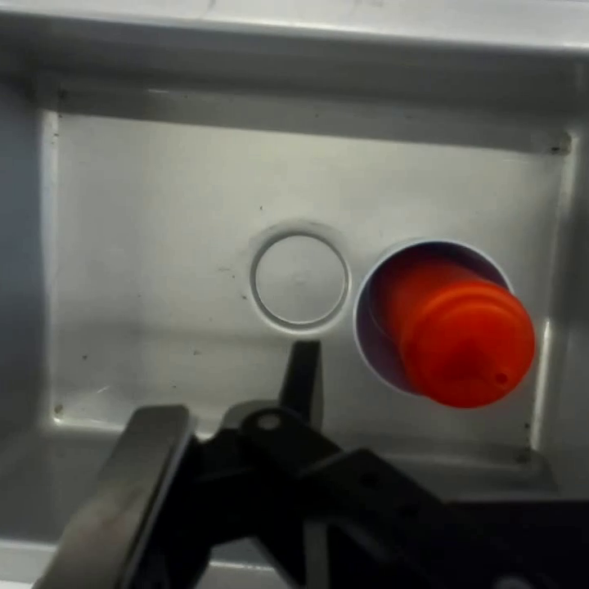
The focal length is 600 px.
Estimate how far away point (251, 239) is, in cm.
24.6
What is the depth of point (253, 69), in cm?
21.1
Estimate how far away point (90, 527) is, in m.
0.09
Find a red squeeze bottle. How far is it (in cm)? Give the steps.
Position in the image: (453, 317)
Opposite edges: (397, 352), (511, 295)
Span in the image = √((511 − 397)² + (352 − 295)²) = 127 px
True span ≈ 3.3 cm
Distance = focal length × true span / span in the image = 600 × 3.3 / 127 = 15.6 cm
